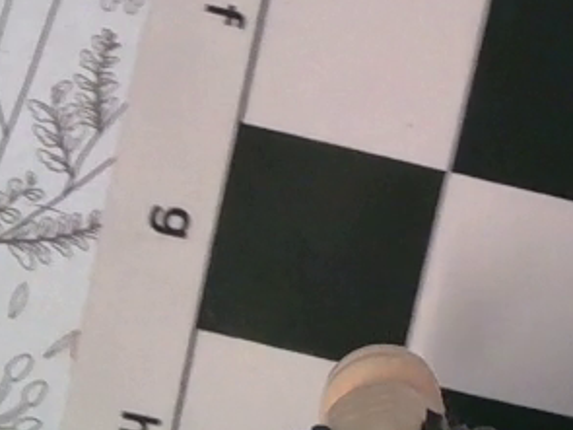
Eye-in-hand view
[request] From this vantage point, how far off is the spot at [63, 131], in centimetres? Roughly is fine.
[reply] About 15 cm
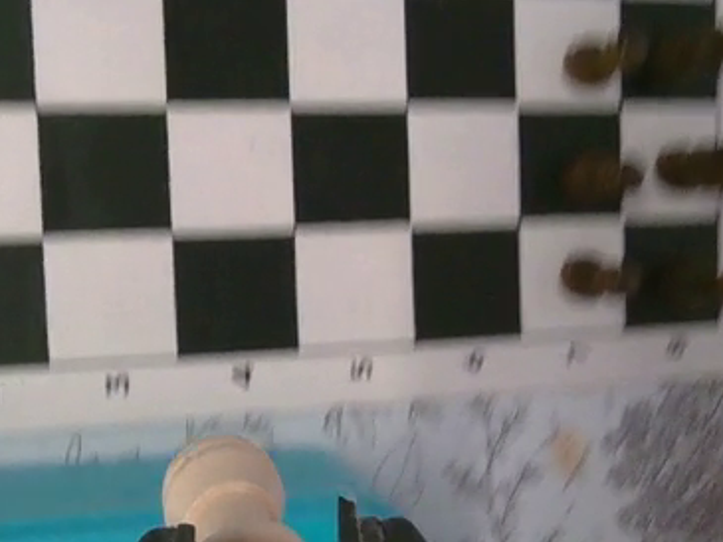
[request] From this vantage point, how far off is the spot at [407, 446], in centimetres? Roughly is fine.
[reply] About 27 cm
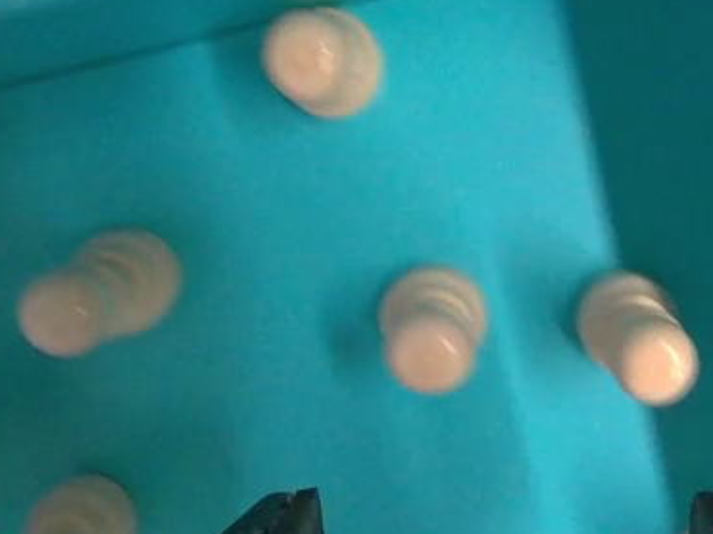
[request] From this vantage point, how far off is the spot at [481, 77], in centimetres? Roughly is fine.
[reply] About 13 cm
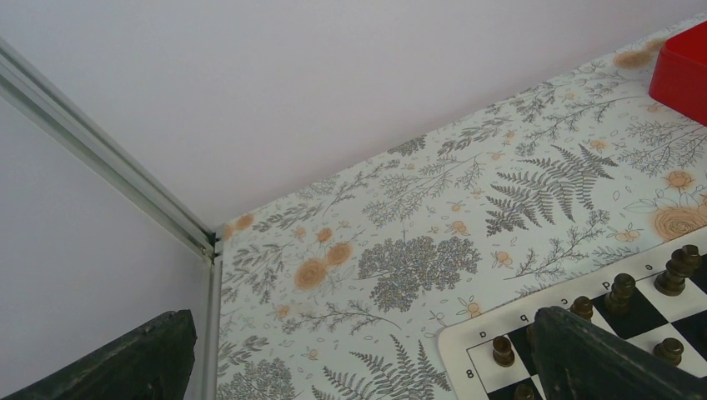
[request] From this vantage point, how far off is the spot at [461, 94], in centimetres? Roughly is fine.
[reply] About 50 cm
